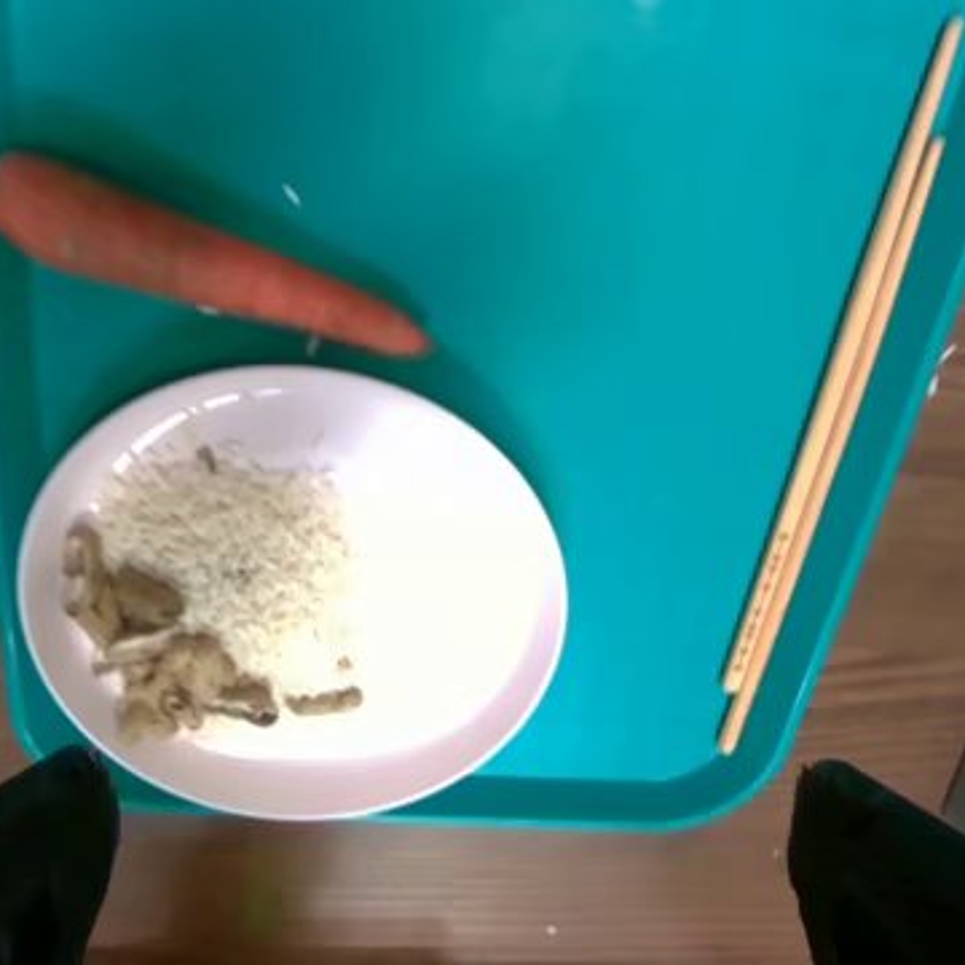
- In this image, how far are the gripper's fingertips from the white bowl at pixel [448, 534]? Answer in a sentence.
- The distance separating the white bowl from the fingertips is 211 mm.
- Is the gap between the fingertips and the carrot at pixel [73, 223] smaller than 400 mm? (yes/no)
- Yes
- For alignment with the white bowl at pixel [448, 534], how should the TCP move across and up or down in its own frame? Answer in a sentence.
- The alignment correction needed for the white bowl at pixel [448, 534] in the gripper's frame is 2 mm left and 78 mm down.
